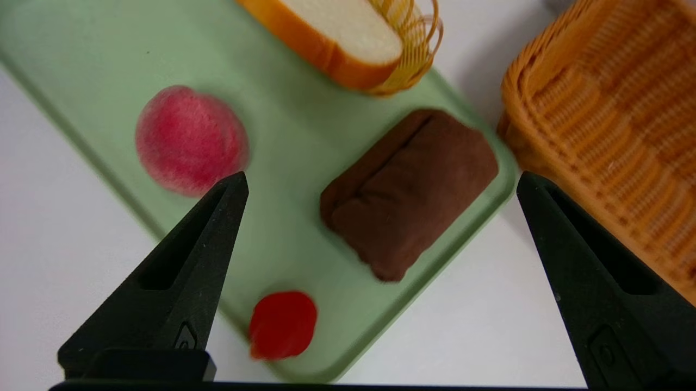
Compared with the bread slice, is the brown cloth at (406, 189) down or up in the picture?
Down
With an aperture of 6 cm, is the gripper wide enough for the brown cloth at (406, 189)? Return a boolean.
False
